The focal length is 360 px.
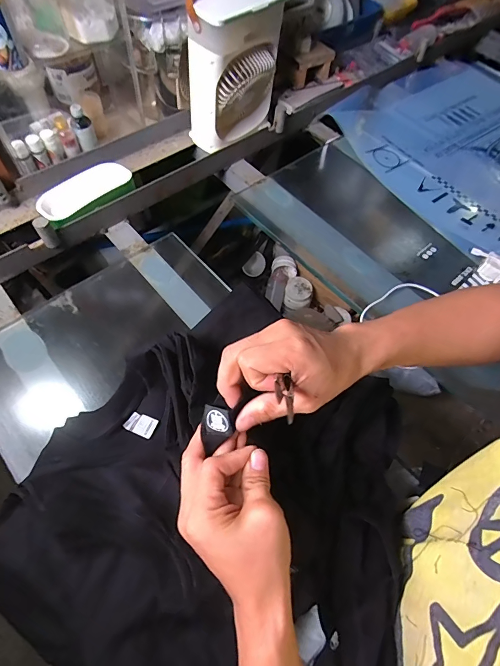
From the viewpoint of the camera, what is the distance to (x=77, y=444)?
45.9 cm

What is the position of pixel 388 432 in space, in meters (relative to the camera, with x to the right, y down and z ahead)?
(0.181, 0.130, 0.473)

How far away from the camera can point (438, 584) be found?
0.303m

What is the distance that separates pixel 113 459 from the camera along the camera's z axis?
451mm

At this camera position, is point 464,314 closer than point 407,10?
Yes

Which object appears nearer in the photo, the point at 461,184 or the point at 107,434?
the point at 107,434

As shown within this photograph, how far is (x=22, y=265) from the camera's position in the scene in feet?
2.036

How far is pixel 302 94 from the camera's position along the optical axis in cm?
88.6

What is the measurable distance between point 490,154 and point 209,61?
716 millimetres

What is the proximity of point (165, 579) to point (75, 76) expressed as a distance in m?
0.900

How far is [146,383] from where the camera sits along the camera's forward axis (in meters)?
0.483

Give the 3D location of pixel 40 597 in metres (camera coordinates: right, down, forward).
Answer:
(-0.223, 0.282, 0.385)

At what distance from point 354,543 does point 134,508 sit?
24.6 centimetres

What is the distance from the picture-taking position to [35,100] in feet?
2.435

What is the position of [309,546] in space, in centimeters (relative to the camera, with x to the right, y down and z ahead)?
(6.0, 21.4, 36.1)

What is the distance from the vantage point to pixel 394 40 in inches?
41.37

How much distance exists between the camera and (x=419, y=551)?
1.123 ft

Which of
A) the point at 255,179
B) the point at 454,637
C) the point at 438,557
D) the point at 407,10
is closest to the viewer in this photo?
the point at 454,637

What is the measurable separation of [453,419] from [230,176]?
1261 millimetres

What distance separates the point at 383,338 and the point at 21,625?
488 millimetres

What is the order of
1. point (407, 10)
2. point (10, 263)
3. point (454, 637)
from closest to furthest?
point (454, 637) < point (10, 263) < point (407, 10)

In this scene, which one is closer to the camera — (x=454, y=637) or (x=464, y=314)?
(x=454, y=637)

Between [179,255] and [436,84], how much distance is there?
971 mm
